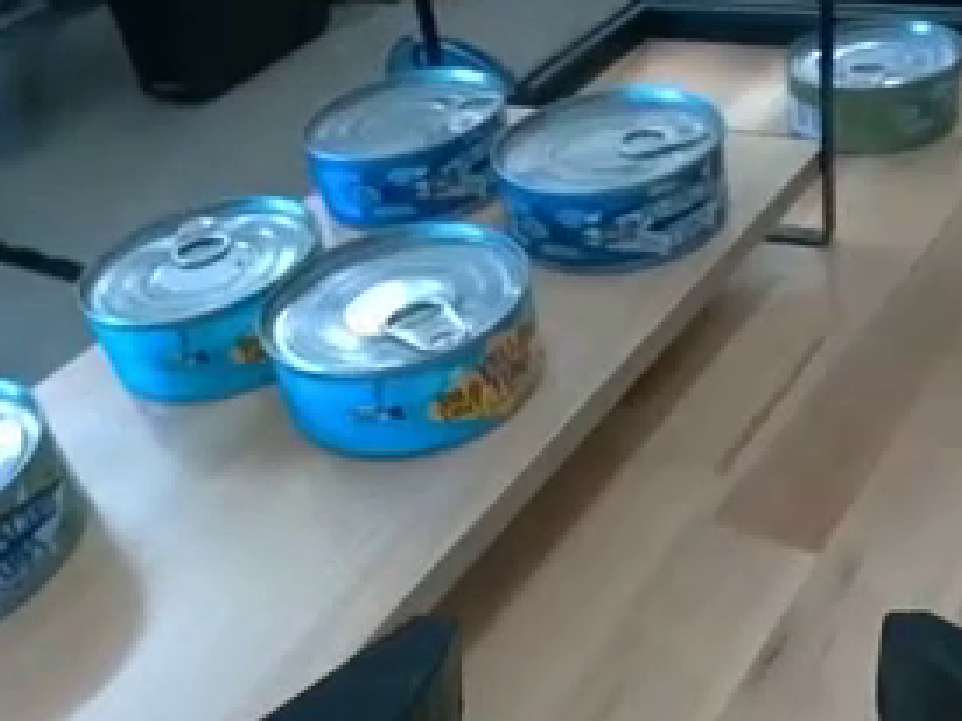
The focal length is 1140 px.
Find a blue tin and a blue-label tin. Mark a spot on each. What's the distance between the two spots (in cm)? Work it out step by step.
Blue tin: at (173, 288), depth ≈ 38.3 cm
Blue-label tin: at (610, 162), depth ≈ 40.3 cm
Difference across the image ≈ 15.6 cm
Depth difference = 40.3 - 38.3 = 2.0 cm
Total distance = √(difference across the image² + depth difference²) = √(15.6² + 2.0²) = 15.7 cm
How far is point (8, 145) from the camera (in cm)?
316.2
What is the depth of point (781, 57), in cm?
64.9
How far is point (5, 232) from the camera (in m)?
2.715
